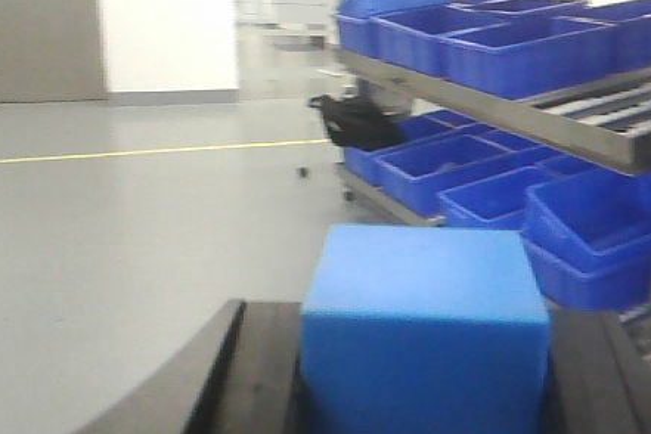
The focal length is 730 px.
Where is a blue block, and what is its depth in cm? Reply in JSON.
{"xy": [424, 321], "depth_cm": 9.2}
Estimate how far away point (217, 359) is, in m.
0.094
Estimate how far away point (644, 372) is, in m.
0.099
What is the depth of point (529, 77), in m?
2.177
